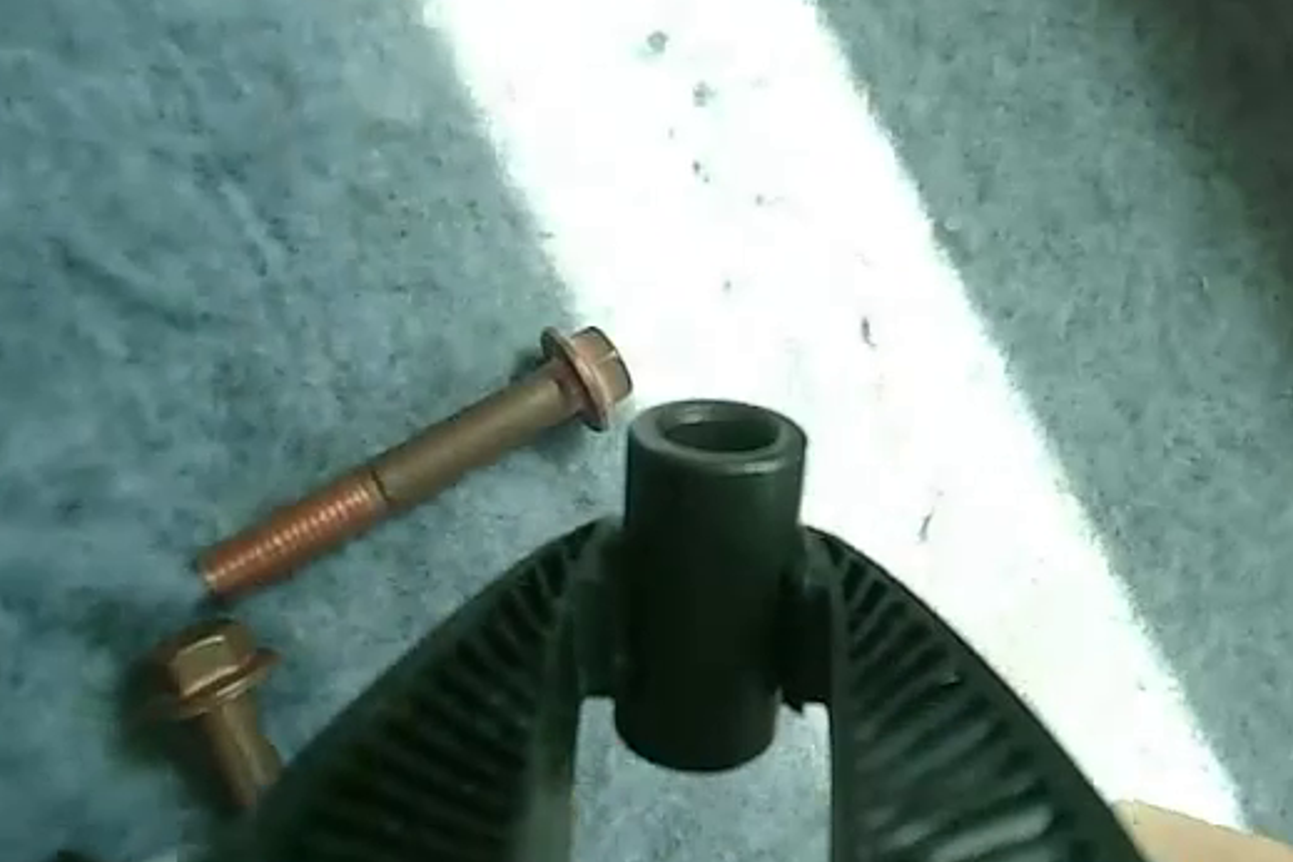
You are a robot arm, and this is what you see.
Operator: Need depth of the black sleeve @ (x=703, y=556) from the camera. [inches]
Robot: 4.4 inches
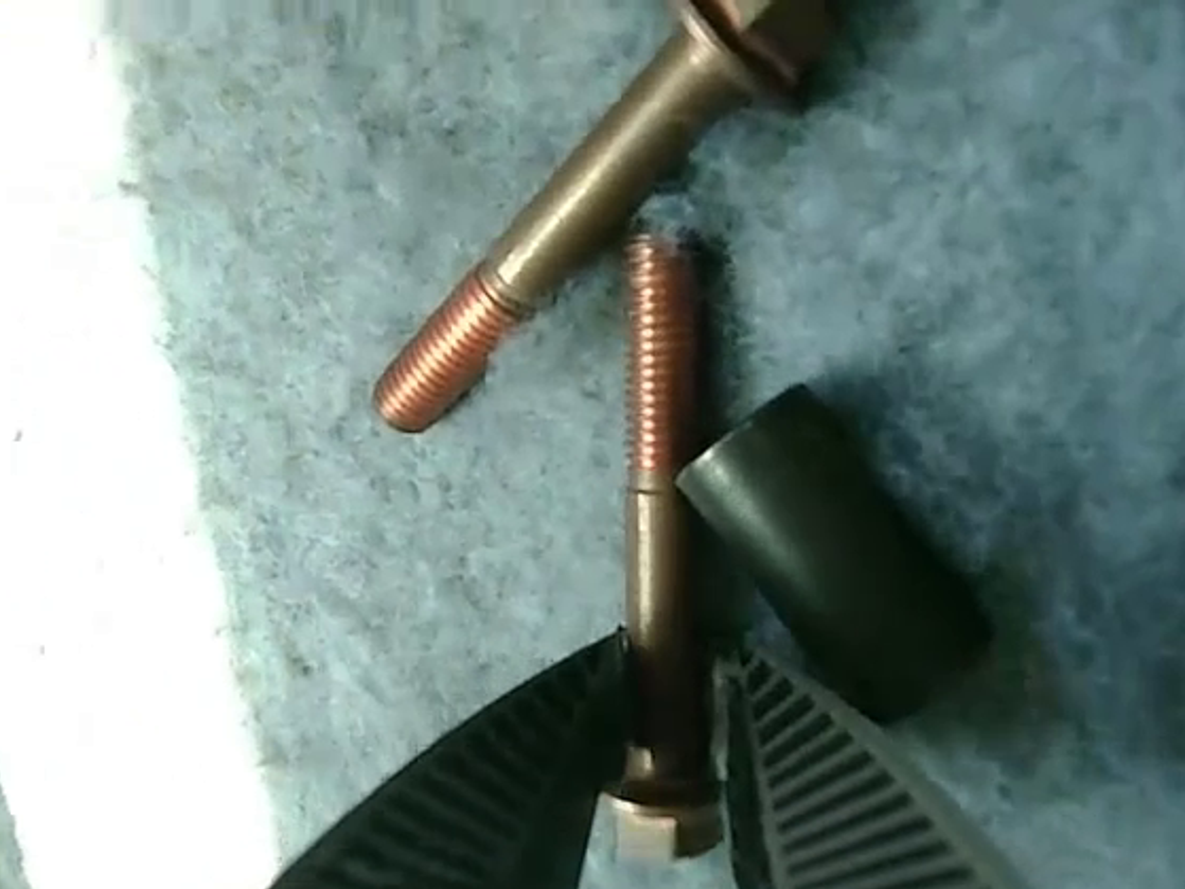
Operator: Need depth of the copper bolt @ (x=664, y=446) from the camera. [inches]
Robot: 4.5 inches
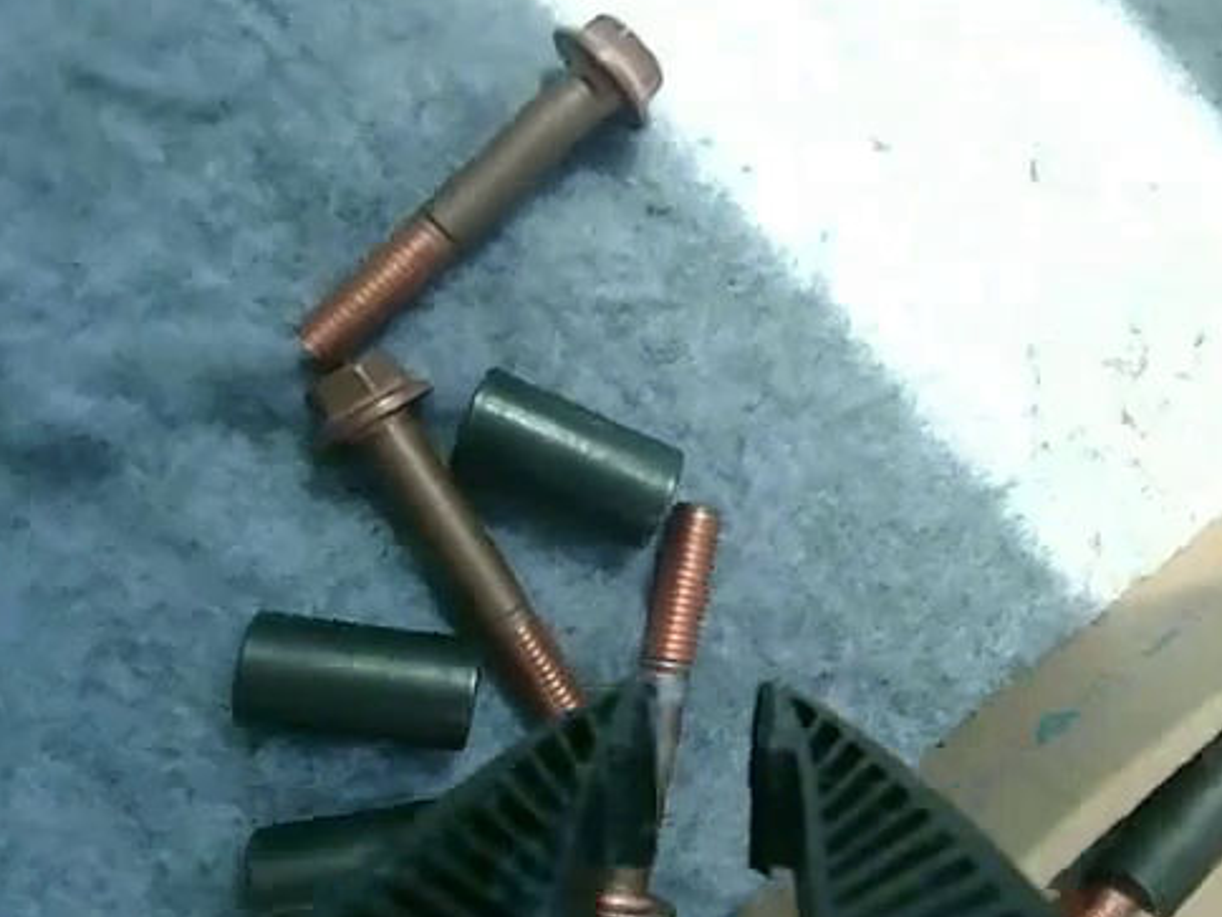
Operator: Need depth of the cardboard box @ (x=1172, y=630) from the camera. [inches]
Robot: 7.4 inches
